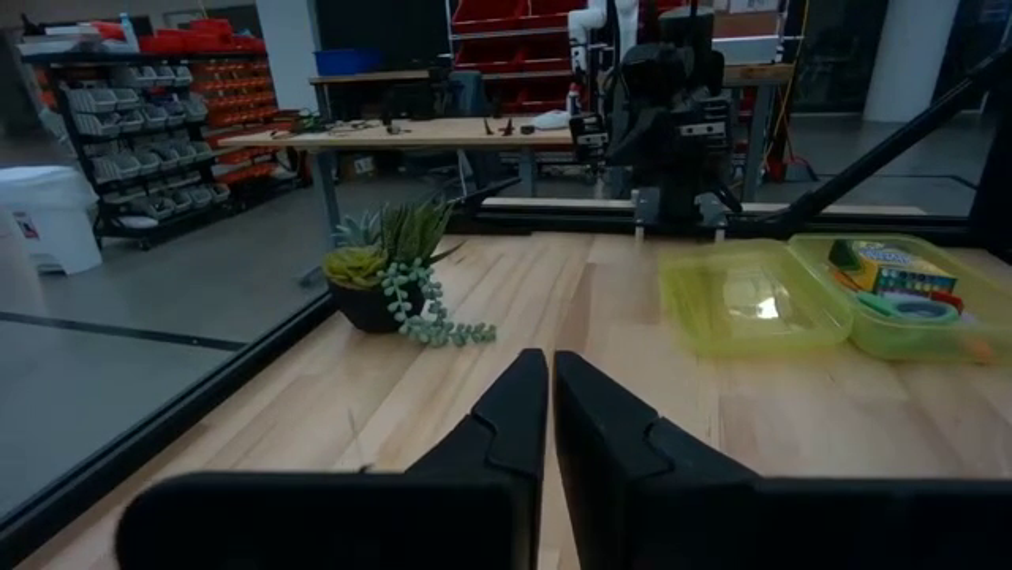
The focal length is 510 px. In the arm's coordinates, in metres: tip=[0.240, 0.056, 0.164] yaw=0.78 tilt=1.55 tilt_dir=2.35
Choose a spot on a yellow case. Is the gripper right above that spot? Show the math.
Yellow case: at (758, 323)
Going straight down, the gripper lands: below the picture
Offset right in the picture ~ 0.219 m
Offset up in the picture ~ 0.346 m
Picture right, in the arm's axes = (cos(yaw), sin(yaw)) = (cos(0.78), sin(0.78)) = (0.711, 0.703)
Picture up, in the arm's axes = (-sin(yaw), cos(yaw)) = (-0.703, 0.711)
Move = offset right * picture right + offset up * picture up = 0.219 * (0.711, 0.703) + 0.346 * (-0.703, 0.711) = (-0.088, 0.400) m
New position = tip + move = (0.240, 0.056) + (-0.088, 0.400) = (0.152, 0.456) m
Distance to move = sqrt((-0.088)**2 + 0.400**2) = 0.410 m
Lined up (within 0.02 m)? 0.410 >= 0.02, so no
